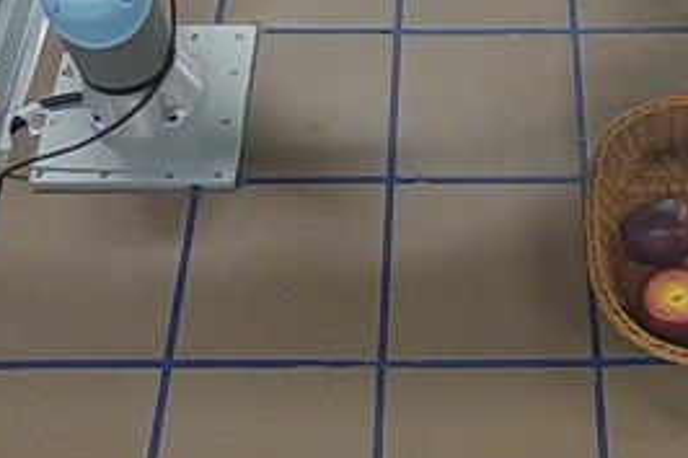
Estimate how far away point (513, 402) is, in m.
1.039
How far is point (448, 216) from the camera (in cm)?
115.5
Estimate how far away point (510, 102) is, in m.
1.239
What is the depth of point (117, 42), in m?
1.053
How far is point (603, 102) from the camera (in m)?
1.239
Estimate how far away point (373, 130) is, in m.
1.219
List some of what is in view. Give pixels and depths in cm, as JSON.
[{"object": "red apple", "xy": [676, 301], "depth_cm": 100.9}]
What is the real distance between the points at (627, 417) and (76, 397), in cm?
60.1
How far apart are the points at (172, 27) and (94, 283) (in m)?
0.310
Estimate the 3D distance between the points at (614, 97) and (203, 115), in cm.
52.6
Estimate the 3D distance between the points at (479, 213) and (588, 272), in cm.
15.5
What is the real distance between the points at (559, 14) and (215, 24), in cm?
46.7
